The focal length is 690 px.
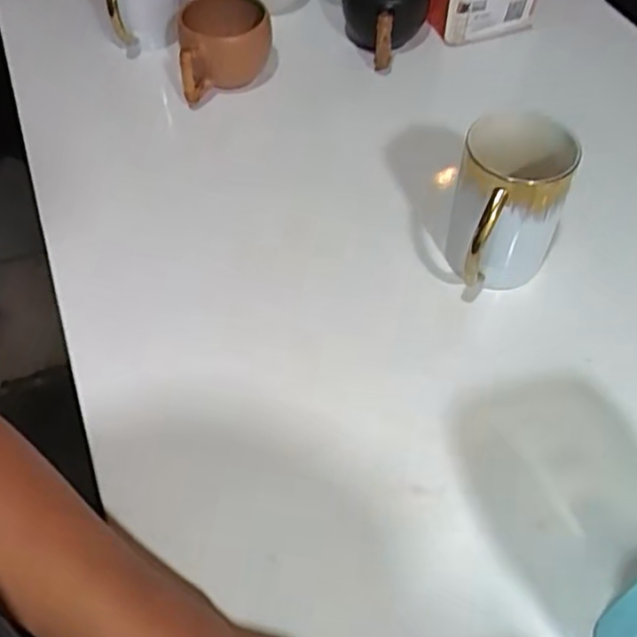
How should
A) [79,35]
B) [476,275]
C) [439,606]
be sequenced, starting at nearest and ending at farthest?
1. [439,606]
2. [476,275]
3. [79,35]

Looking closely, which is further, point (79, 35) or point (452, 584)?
point (79, 35)

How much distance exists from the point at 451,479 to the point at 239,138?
18.08 inches

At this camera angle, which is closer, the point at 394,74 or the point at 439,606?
the point at 439,606

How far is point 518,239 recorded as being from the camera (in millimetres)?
465

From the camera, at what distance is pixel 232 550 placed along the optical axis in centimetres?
38.6

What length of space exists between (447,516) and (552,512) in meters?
0.06

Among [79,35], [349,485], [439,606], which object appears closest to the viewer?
[439,606]

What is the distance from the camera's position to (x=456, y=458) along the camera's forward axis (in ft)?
1.36

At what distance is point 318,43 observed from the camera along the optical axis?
0.69 metres

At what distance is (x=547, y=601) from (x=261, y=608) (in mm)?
154

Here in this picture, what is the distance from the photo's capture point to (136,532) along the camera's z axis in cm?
38.9

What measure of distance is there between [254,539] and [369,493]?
0.235 feet

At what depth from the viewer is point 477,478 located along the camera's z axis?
41.1cm

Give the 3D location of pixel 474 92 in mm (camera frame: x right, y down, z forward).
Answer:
(149, -216, 663)

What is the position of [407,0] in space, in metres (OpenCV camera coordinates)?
(0.084, -0.298, 0.648)

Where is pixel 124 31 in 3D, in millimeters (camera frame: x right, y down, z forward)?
(-178, -264, 636)

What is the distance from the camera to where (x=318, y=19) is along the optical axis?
27.59 inches

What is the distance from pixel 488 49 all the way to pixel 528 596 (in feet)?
1.72

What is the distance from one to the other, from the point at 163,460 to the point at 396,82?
0.44m

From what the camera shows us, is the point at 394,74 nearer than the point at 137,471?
No

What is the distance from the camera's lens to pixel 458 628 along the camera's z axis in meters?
0.36

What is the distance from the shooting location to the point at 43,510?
1.091 feet
